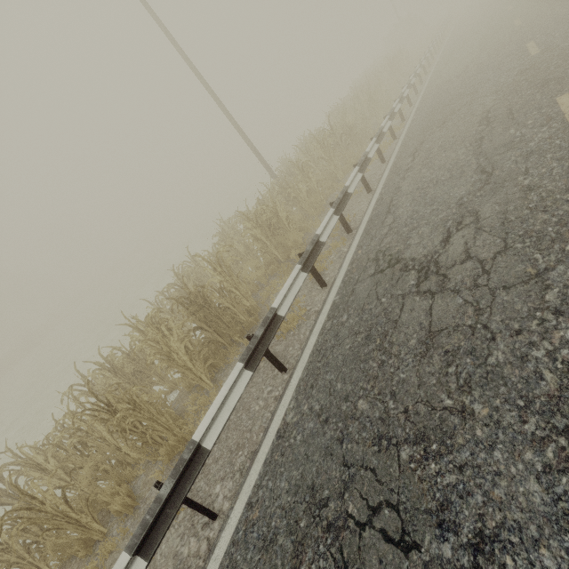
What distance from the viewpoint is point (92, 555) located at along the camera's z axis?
4172 millimetres

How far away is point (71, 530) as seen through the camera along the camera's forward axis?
4.04 metres

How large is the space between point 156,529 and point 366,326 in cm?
323

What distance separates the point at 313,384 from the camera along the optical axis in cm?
383

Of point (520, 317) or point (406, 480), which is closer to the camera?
point (406, 480)

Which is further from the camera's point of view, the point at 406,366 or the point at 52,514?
the point at 52,514

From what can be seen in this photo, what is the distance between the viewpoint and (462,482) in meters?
2.12

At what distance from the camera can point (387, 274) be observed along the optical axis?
4590 mm

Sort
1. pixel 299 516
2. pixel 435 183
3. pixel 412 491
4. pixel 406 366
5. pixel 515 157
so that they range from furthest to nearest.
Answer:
pixel 435 183 > pixel 515 157 > pixel 406 366 > pixel 299 516 > pixel 412 491

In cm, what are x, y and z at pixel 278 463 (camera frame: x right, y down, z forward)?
(-7, 205, 325)

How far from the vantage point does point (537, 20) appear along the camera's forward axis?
10297mm

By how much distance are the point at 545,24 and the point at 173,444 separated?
15.9 m

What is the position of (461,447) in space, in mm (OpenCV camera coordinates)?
(1420, 1306, 2277)

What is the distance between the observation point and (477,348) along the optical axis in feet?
9.13

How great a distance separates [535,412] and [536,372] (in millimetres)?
345

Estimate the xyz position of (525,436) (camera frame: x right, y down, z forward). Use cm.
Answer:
(178, 112, 210)

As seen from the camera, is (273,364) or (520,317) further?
(273,364)

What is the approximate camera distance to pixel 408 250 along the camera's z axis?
4.71m

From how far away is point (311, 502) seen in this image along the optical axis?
269cm

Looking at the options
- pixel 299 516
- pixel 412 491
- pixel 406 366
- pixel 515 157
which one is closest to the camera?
pixel 412 491

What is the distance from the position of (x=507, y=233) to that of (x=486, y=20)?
2210cm
